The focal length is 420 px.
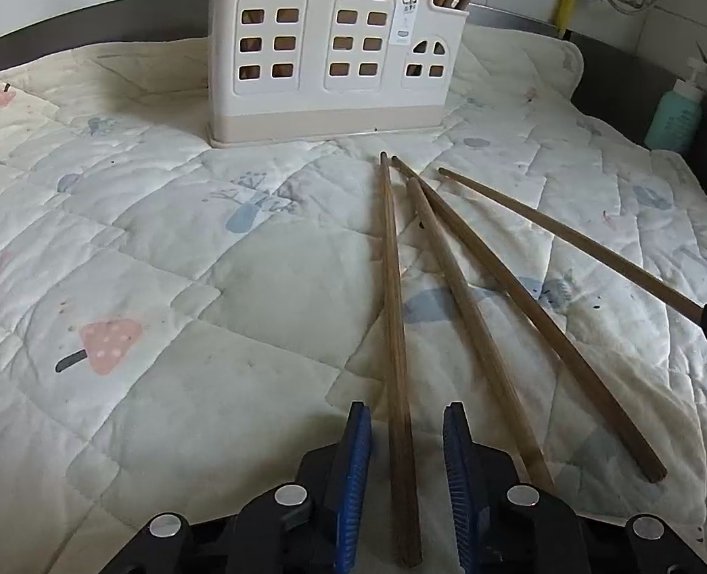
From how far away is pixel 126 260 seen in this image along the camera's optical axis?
0.174 meters

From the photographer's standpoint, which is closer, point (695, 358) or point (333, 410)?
point (333, 410)

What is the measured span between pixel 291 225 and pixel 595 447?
16.5cm

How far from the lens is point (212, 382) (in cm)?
13.3

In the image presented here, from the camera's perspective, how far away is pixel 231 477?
0.109m

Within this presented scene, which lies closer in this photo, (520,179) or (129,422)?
(129,422)

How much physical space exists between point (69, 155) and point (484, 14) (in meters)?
0.456

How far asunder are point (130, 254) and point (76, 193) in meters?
0.093

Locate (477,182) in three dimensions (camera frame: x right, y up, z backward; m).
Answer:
(0.077, 0.067, -0.250)

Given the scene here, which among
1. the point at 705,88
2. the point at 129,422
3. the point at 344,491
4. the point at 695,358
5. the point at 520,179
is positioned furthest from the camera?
the point at 705,88

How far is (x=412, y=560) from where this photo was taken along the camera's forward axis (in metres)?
0.093

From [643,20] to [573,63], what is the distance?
0.220 meters

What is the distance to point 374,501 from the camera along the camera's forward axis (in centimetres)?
10.7

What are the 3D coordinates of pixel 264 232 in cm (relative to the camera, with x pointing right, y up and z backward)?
(-4.3, 2.6, -19.7)

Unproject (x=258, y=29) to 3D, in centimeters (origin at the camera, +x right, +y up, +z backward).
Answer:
(-6.6, 16.3, -22.5)

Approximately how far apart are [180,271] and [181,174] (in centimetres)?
9.6

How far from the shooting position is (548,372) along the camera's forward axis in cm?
14.5

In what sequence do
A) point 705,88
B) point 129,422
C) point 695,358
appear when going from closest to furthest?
point 129,422, point 695,358, point 705,88

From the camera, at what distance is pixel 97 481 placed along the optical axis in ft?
0.330

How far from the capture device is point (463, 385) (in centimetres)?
14.0

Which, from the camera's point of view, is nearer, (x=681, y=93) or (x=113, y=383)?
(x=113, y=383)

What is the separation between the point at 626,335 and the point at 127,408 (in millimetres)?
208

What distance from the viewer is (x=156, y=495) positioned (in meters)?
0.101
